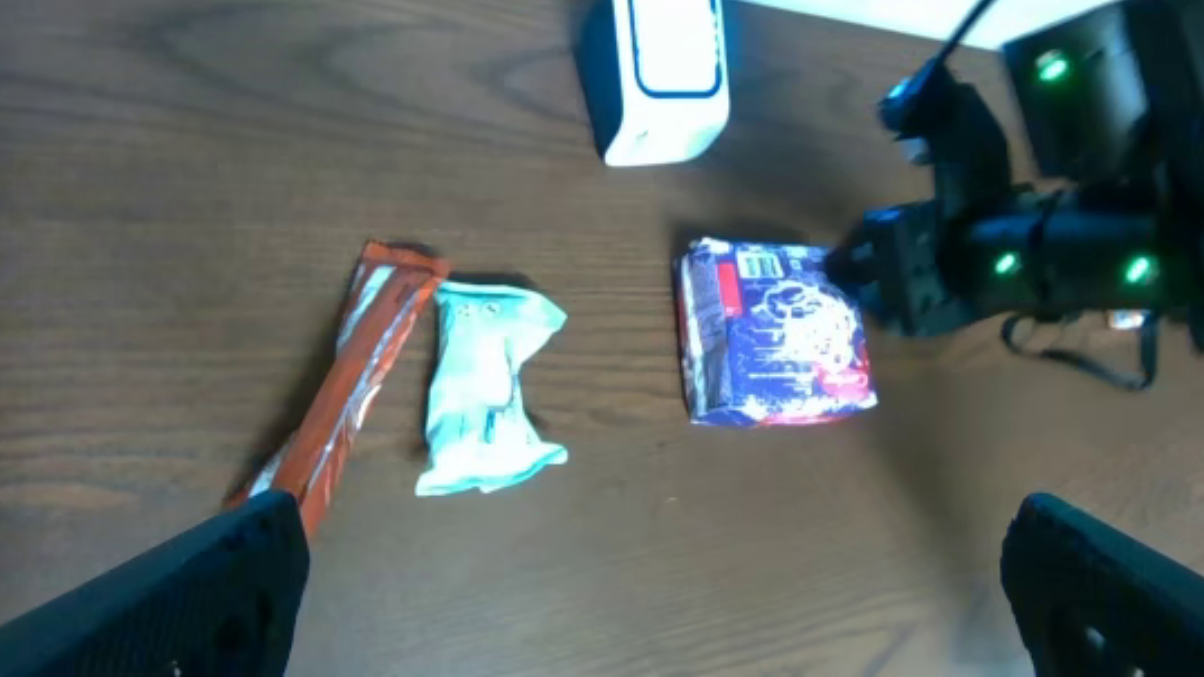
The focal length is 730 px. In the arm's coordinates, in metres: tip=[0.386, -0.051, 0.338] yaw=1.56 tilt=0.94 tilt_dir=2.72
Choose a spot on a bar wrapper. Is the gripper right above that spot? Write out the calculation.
Bar wrapper: pixel (770, 326)
Going straight down, the gripper lands at: (328, 551)
Offset right in the picture ≈ 0.238 m
Offset up in the picture ≈ 0.141 m
Picture right, in the arm's axes = (cos(yaw), sin(yaw)) = (cos(1.56), sin(1.56)) = (0.011, 1.000)
Picture up, in the arm's axes = (-sin(yaw), cos(yaw)) = (-1.000, 0.011)
Move = offset right * picture right + offset up * picture up = 0.238 * (0.011, 1.000) + 0.141 * (-1.000, 0.011) = (-0.138, 0.240) m
Target = tip + move = (0.386, -0.051) + (-0.138, 0.240) = (0.248, 0.189) m
Distance to move = sqrt((-0.138)^2 + 0.240^2) = 0.277 m
Lined up (within 0.02 m)? 0.277 >= 0.02, so no
